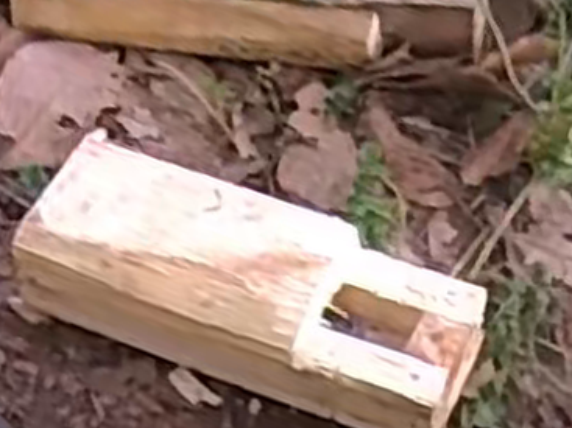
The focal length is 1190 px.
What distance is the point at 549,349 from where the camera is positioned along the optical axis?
2.350ft

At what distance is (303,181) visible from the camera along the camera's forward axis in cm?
78.2

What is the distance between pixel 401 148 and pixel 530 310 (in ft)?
0.467

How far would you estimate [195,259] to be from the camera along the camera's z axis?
0.677m

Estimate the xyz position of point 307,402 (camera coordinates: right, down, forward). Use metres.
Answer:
(0.012, 0.106, 0.672)

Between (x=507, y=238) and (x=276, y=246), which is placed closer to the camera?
(x=276, y=246)

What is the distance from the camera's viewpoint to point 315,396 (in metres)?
0.666

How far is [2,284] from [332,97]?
9.95 inches

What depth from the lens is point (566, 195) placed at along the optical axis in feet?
2.487

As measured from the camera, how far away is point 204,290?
2.197 feet

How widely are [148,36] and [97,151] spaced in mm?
146

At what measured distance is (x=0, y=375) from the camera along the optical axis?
2.401 feet

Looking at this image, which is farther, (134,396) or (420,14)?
(420,14)

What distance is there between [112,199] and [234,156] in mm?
122

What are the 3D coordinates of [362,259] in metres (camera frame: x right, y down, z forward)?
(0.044, 0.026, 0.687)

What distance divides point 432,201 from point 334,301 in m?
0.126

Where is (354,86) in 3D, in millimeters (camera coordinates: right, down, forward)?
(46, -87, 812)

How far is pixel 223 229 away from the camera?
0.689m

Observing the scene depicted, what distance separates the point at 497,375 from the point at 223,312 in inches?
6.62

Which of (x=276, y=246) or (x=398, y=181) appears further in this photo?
(x=398, y=181)

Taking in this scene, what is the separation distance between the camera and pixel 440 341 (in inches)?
26.22
